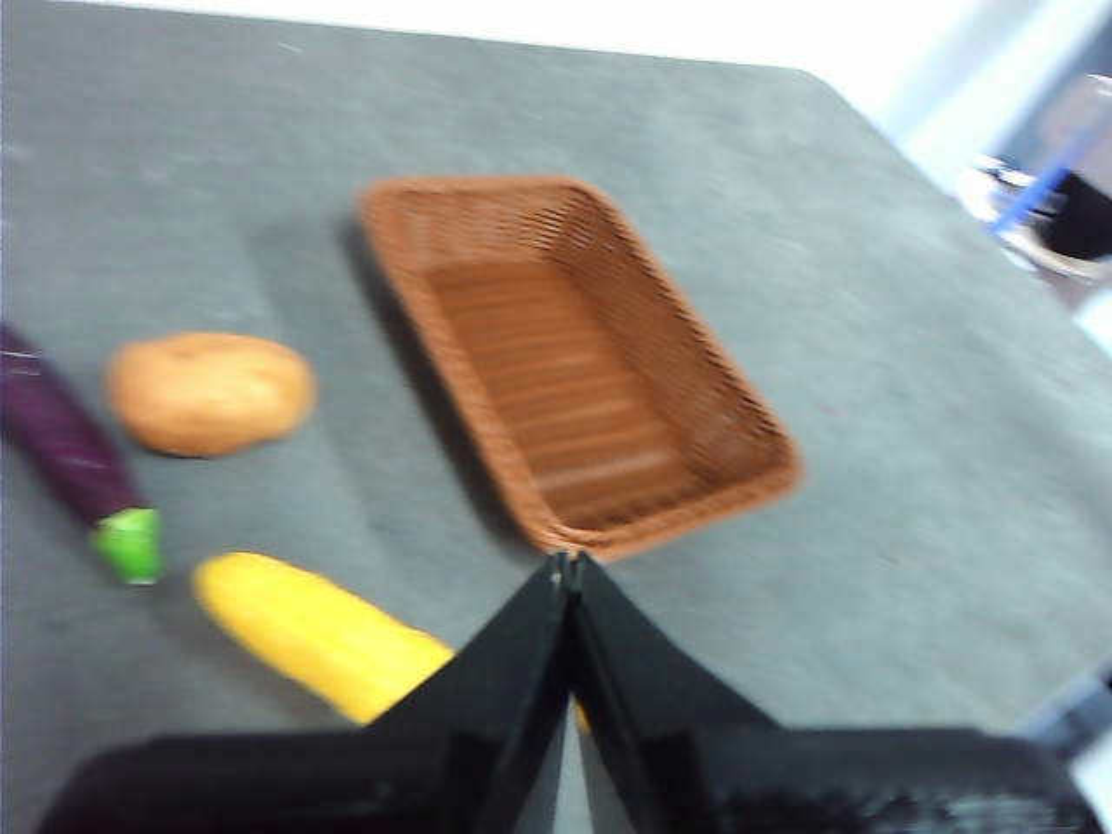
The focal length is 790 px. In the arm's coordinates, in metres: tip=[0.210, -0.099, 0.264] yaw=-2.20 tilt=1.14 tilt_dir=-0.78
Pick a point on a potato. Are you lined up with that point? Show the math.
Potato: pixel (195, 395)
Spot straight below the gripper: below the image
Gap right in the image ≈ -0.121 m
Gap up in the image ≈ 0.197 m
Image right, in the arm's axes = (cos(yaw), sin(yaw)) = (cos(-2.20), sin(-2.20)) = (-0.589, -0.808)
Image up, in the arm's axes = (-sin(yaw), cos(yaw)) = (0.808, -0.589)
Move = gap right × image right + gap up × image up = -0.121 × (-0.589, -0.808) + 0.197 × (0.808, -0.589) = (0.230, -0.018) m
New position = tip + move = (0.210, -0.099) + (0.230, -0.018) = (0.440, -0.117) m
Distance to move = √(0.230² + (-0.018)²) = 0.231 m
Lined up (within 0.02 m)? 0.231 ≥ 0.02, so no
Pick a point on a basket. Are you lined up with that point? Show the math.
Basket: pixel (619, 433)
Spot straight below the gripper: below the image
Gap right in the image ≈ 0.117 m
Gap up in the image ≈ 0.282 m
Image right, in the arm's axes = (cos(yaw), sin(yaw)) = (cos(-2.20), sin(-2.20)) = (-0.589, -0.808)
Image up, in the arm's axes = (-sin(yaw), cos(yaw)) = (0.808, -0.589)
Move = gap right × image right + gap up × image up = 0.117 × (-0.589, -0.808) + 0.282 × (0.808, -0.589) = (0.159, -0.261) m
New position = tip + move = (0.210, -0.099) + (0.159, -0.261) = (0.369, -0.360) m
Distance to move = √(0.159² + (-0.261)²) = 0.306 m
Lined up (within 0.02 m)? 0.306 ≥ 0.02, so no
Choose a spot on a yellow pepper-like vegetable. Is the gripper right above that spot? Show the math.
Yellow pepper-like vegetable: pixel (325, 638)
Spot straight below the gripper: below the image
Gap right in the image ≈ -0.037 m
Gap up in the image ≈ 0.092 m
Image right, in the arm's axes = (cos(yaw), sin(yaw)) = (cos(-2.20), sin(-2.20)) = (-0.589, -0.808)
Image up, in the arm's axes = (-sin(yaw), cos(yaw)) = (0.808, -0.589)
Move = gap right × image right + gap up × image up = -0.037 × (-0.589, -0.808) + 0.092 × (0.808, -0.589) = (0.096, -0.024) m
New position = tip + move = (0.210, -0.099) + (0.096, -0.024) = (0.306, -0.123) m
Distance to move = √(0.096² + (-0.024)²) = 0.099 m
Lined up (within 0.02 m)? 0.099 ≥ 0.02, so no
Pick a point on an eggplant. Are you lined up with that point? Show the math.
Eggplant: pixel (44, 417)
Spot straight below the gripper: below the image
Gap right in the image ≈ -0.179 m
Gap up in the image ≈ 0.174 m
Image right, in the arm's axes = (cos(yaw), sin(yaw)) = (cos(-2.20), sin(-2.20)) = (-0.589, -0.808)
Image up, in the arm's axes = (-sin(yaw), cos(yaw)) = (0.808, -0.589)
Move = gap right × image right + gap up × image up = -0.179 × (-0.589, -0.808) + 0.174 × (0.808, -0.589) = (0.246, 0.042) m
New position = tip + move = (0.210, -0.099) + (0.246, 0.042) = (0.456, -0.057) m
Distance to move = √(0.246² + 0.042²) = 0.250 m
Lined up (within 0.02 m)? 0.250 ≥ 0.02, so no
